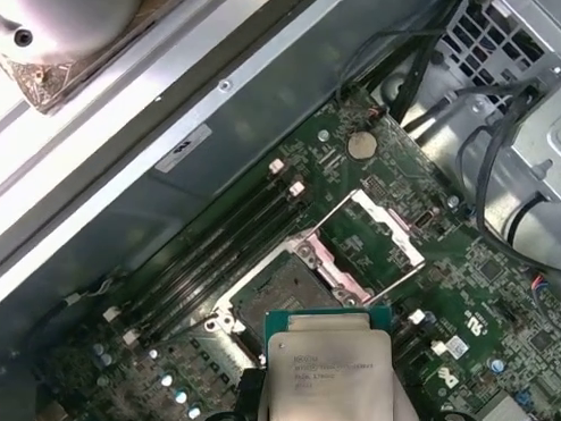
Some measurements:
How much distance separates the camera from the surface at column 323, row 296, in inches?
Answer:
12.0 inches
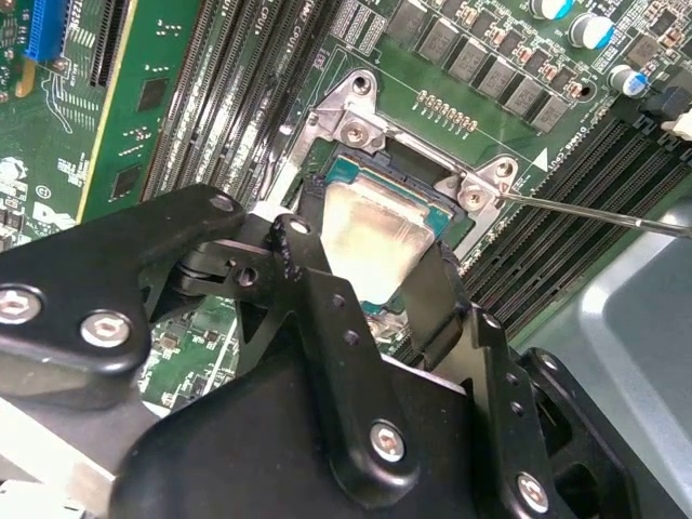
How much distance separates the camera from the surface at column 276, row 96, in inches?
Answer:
5.2 inches
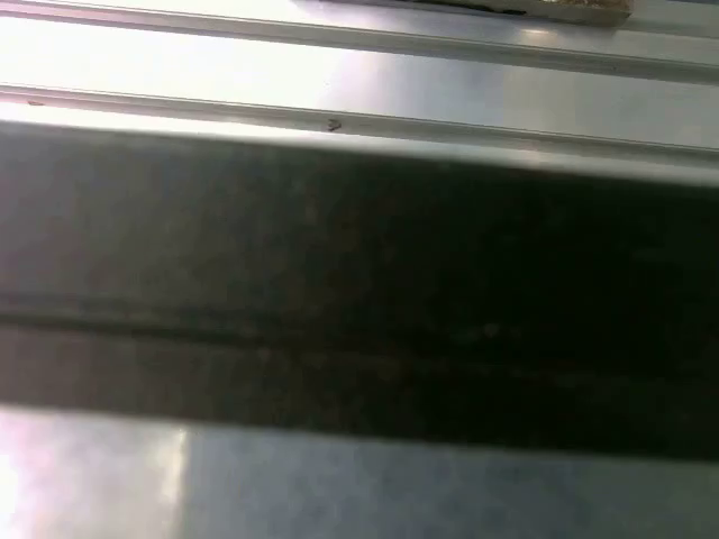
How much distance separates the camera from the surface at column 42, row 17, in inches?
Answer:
7.8 inches
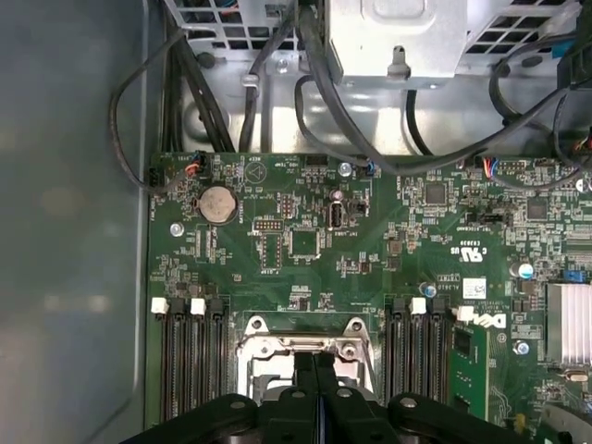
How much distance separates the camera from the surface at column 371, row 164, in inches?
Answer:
7.7 inches
